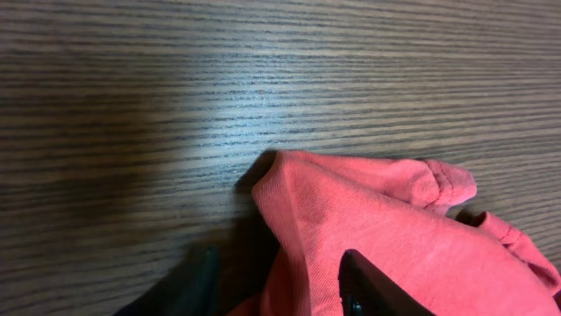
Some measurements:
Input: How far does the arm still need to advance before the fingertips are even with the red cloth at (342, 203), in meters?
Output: approximately 0.022 m
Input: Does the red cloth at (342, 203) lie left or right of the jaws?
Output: right
